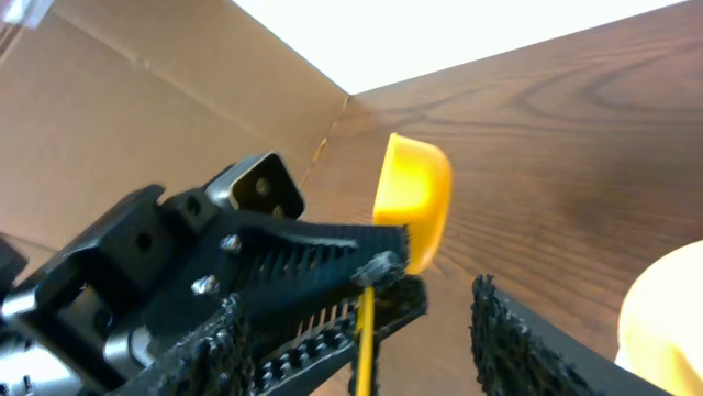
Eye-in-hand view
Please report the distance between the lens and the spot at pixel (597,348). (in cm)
It's about 27.9 centimeters away.
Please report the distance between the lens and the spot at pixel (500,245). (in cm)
It's about 38.8 centimeters away.
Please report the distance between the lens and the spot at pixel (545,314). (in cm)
It's about 32.0 centimeters away.
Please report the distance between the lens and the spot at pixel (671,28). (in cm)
It's about 35.9 centimeters away.
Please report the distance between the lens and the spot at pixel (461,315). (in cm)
It's about 38.3 centimeters away.
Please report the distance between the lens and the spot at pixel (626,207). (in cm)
It's about 31.2 centimeters away.
